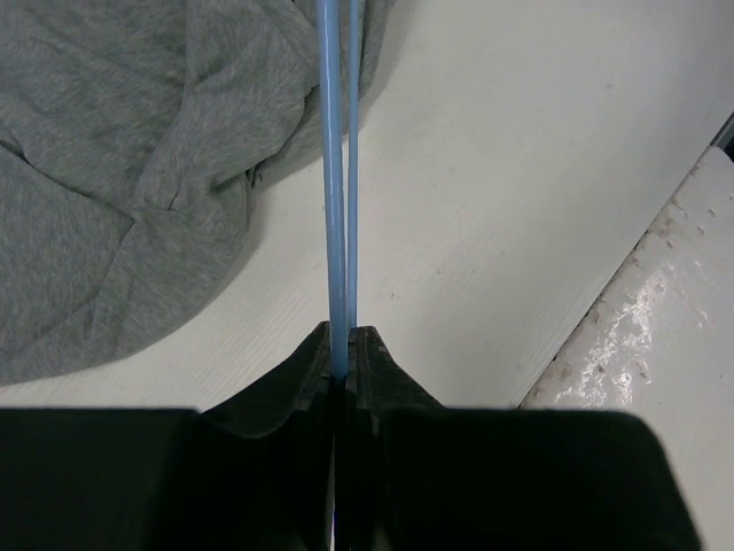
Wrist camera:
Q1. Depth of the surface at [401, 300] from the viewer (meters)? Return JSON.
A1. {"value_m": 0.301}

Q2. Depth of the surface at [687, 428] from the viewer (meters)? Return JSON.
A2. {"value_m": 0.339}

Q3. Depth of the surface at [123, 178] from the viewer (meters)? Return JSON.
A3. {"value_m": 0.259}

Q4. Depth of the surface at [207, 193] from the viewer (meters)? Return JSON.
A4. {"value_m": 0.247}

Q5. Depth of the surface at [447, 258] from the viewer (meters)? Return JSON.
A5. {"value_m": 0.307}

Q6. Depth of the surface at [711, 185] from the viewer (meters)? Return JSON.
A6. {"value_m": 0.345}

